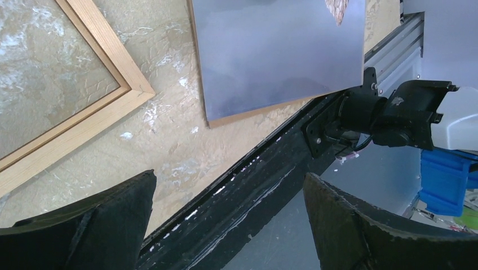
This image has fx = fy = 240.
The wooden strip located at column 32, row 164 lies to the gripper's left.
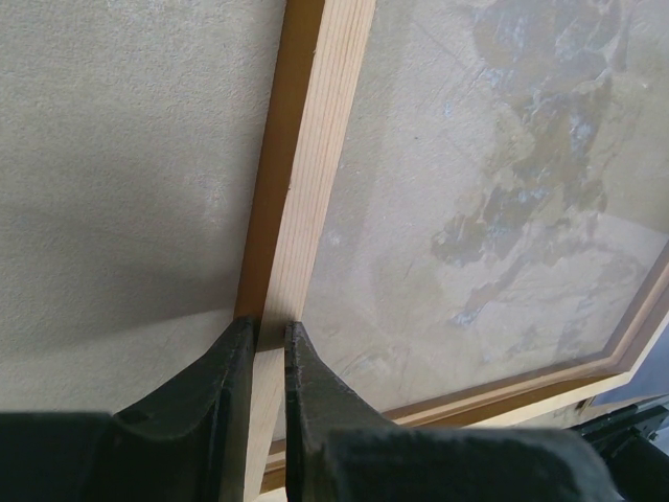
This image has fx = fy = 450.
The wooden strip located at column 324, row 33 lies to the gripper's right.
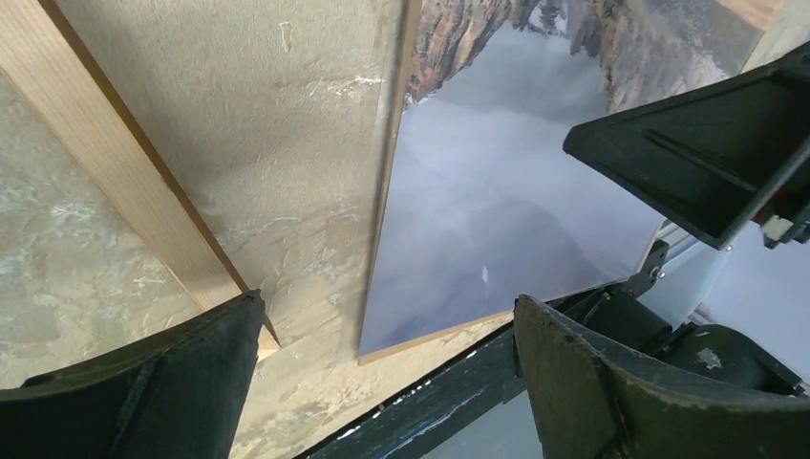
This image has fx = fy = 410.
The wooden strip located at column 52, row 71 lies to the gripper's left.
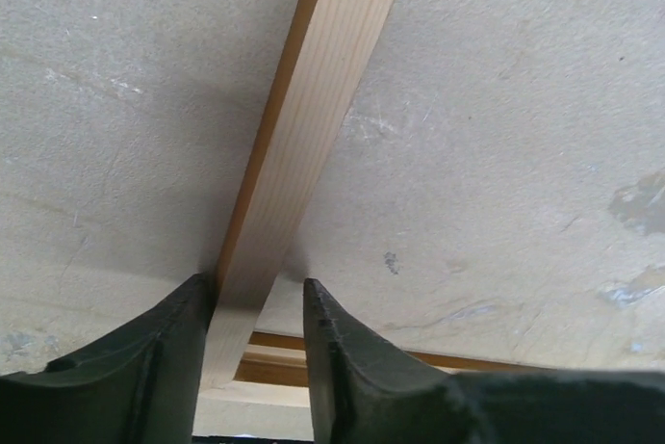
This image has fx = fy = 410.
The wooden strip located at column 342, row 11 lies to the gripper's right.
